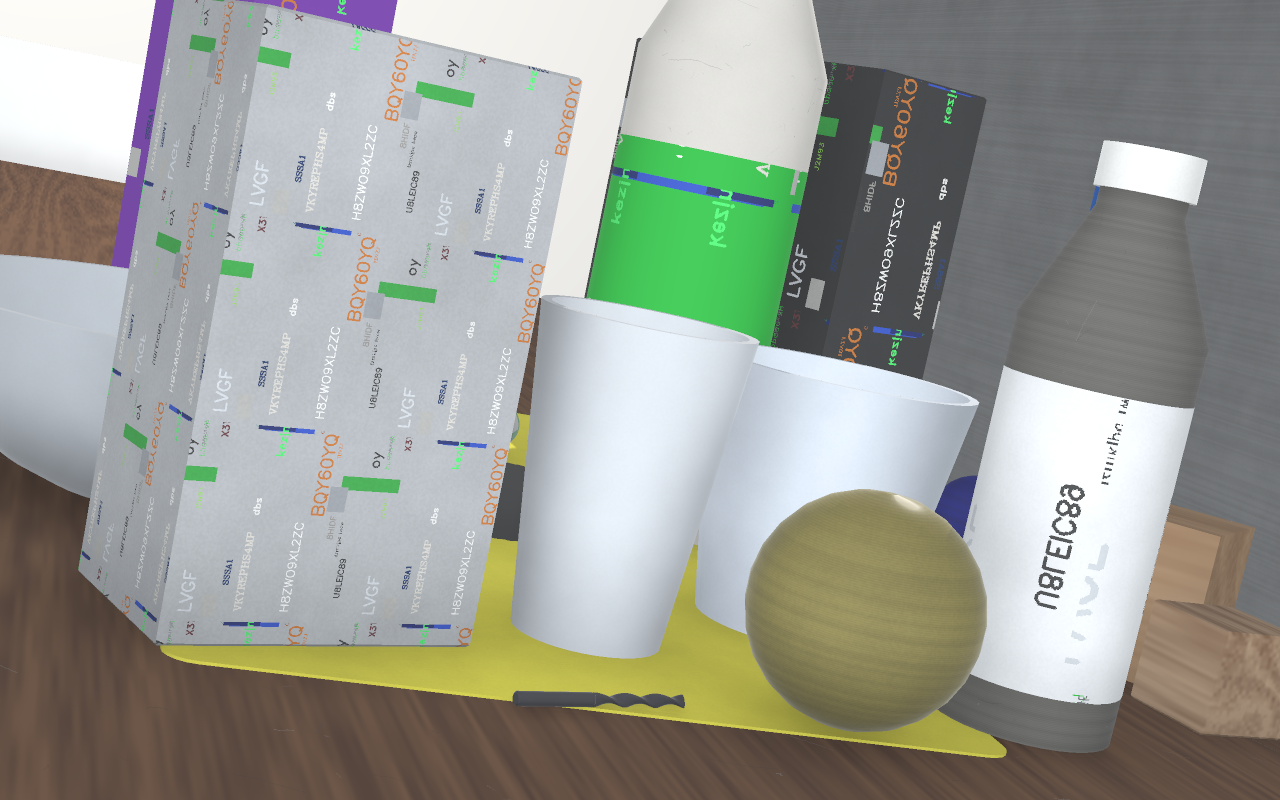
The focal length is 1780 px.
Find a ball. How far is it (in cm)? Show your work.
Pixel: (865, 610)
Endpoints: (866, 489), (866, 731)
Size in pixels = 731 - 489 = 242 px
Actual size ≈ 6.5 cm
Distance from the camera = focal length × actual size / size in pixels = 1780 × 6.5 / 242 = 47.8 cm
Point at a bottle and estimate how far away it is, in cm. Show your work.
Pixel: (1086, 459)
Endpoints: (1011, 741), (1157, 148)
Size in pixels = √((1157 - 1011)² + (741 - 148)²) = 611 px
Actual size ≈ 17.5 cm
Distance from the camera = focal length × actual size / size in pixels = 1780 × 17.5 / 611 = 51.0 cm
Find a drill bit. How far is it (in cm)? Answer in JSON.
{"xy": [591, 699], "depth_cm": 46.5}
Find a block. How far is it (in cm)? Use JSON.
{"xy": [1211, 670], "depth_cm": 57.0}
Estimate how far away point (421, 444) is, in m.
0.47
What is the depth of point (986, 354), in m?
1.48
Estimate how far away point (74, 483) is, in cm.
55.6
